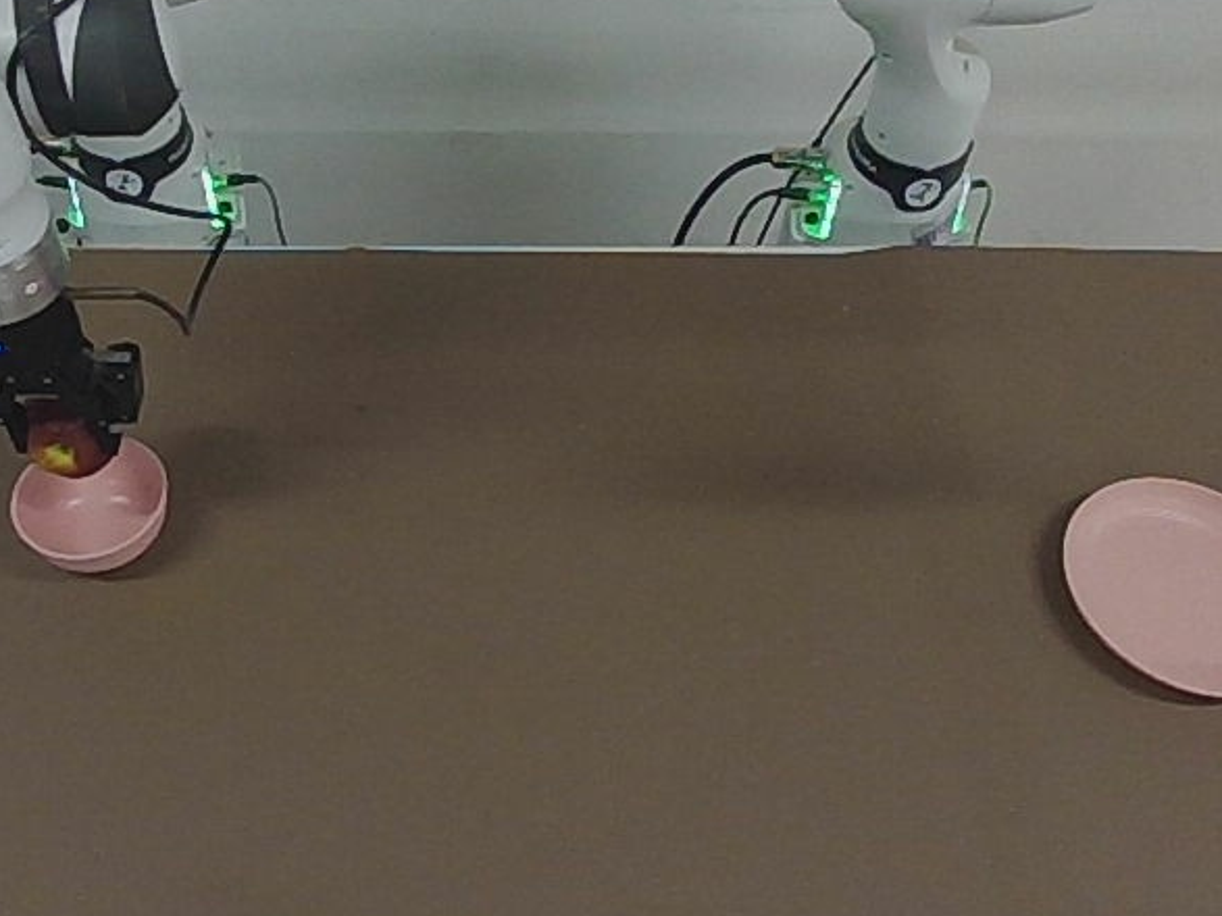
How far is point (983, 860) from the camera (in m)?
0.892
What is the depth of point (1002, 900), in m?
0.876
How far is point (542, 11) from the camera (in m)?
1.761
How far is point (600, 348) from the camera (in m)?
1.169
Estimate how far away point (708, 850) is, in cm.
89.4
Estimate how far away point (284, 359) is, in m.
1.161
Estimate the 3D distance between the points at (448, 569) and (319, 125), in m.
1.095
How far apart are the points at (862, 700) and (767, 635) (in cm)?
8.5
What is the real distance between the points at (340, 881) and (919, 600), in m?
0.499
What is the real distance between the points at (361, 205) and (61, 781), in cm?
130.6
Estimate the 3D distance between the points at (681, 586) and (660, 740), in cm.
13.6
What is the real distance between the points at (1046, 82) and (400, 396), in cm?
125.5
